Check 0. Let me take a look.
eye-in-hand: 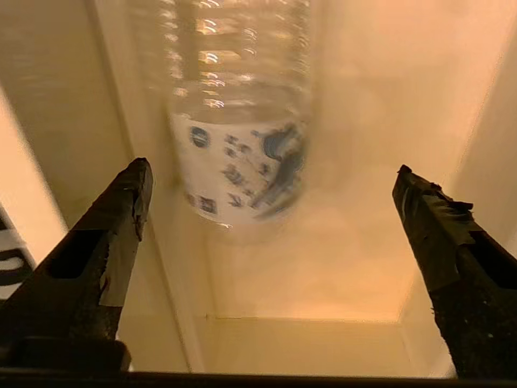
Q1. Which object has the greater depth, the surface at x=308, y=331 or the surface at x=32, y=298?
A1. the surface at x=308, y=331

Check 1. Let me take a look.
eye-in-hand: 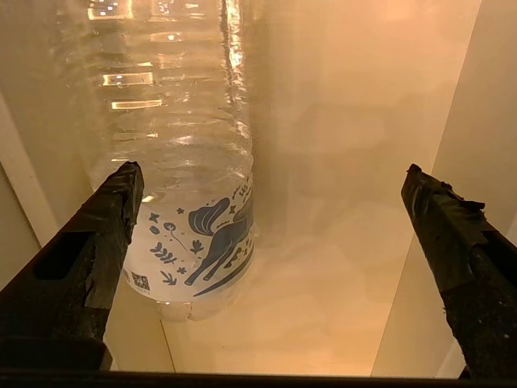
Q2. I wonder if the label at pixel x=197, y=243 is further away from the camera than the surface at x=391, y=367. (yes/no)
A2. no

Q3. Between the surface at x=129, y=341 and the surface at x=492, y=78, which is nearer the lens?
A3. the surface at x=492, y=78

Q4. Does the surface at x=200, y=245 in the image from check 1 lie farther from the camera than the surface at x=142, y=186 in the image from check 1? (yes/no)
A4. yes

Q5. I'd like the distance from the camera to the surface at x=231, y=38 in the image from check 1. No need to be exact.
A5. 149 mm

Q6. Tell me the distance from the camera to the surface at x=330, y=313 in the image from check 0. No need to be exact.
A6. 330 mm

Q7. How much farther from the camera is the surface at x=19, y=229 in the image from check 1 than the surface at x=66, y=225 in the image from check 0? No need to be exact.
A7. 24 mm

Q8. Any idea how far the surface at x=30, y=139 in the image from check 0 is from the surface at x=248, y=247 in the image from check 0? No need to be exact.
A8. 202 mm

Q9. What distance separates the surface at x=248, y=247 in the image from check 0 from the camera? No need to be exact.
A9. 277 mm

